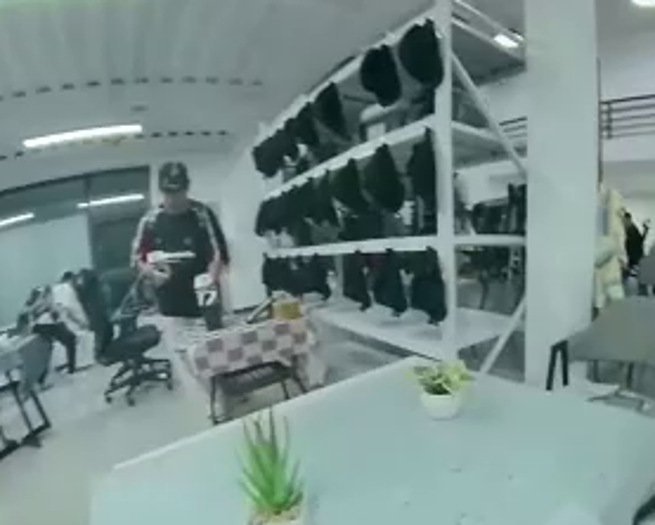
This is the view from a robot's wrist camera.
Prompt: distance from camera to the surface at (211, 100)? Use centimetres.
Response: 453.3 centimetres

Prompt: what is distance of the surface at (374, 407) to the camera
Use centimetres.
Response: 54.2 centimetres

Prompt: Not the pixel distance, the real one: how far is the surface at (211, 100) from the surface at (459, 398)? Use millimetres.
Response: 4862 millimetres

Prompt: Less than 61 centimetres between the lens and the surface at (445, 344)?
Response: no

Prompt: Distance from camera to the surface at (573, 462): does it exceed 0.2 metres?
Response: yes

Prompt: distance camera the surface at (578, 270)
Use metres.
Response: 1.280 metres

